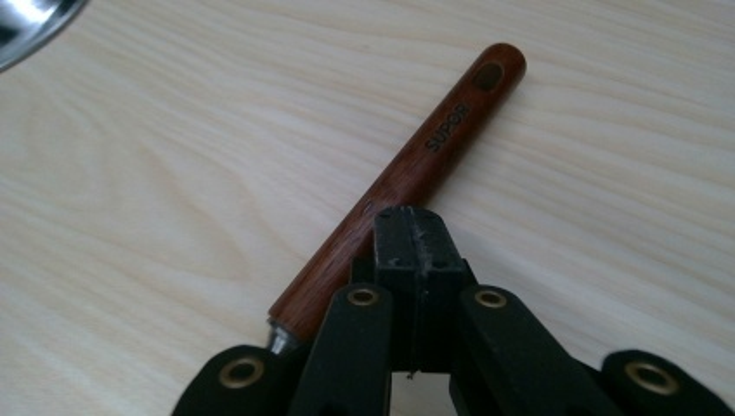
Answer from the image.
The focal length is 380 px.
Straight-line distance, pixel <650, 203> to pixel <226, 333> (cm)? Approximately 14.5 cm.
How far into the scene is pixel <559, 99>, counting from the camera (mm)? Approximately 146 mm.
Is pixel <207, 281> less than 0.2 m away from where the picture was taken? Yes.
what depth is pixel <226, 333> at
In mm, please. Approximately 116 mm.
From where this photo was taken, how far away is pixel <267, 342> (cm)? Approximately 9.2 cm.
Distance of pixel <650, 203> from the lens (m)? Approximately 0.126 m.
